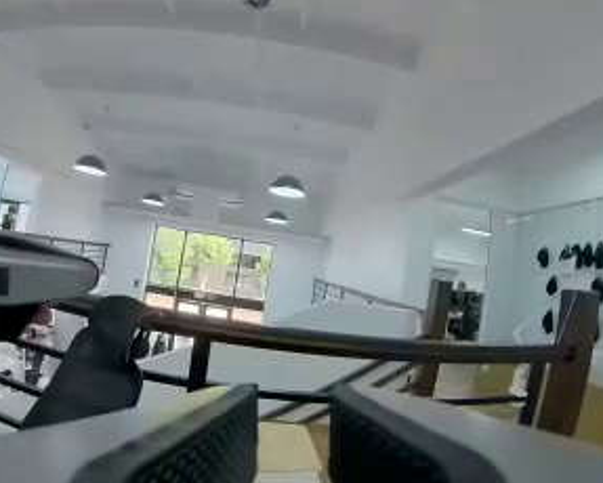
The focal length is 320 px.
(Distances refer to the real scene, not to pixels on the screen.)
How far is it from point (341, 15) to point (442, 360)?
10.141 ft

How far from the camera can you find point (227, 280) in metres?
5.573

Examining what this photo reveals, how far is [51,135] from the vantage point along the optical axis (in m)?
4.384

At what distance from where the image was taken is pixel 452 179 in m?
2.541

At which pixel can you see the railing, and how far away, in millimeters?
(337, 343), 1025 millimeters

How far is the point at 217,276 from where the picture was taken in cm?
555.9

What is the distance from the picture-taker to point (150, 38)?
3106 millimetres

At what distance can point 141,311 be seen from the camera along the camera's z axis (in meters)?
0.811

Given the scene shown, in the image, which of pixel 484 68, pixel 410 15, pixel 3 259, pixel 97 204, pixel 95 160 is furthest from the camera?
pixel 97 204

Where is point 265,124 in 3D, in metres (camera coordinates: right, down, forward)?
(-0.554, -1.810, 4.726)

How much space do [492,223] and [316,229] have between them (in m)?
2.996

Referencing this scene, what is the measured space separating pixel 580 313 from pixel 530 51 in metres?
1.484

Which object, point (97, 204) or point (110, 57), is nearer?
point (110, 57)

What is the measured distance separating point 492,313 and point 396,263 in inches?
57.77

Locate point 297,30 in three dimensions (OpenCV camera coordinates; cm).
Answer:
(-3.8, -219.0, 291.3)

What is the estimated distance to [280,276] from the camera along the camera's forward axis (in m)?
5.662

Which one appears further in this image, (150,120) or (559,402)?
(150,120)

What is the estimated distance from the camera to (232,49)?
3269 millimetres
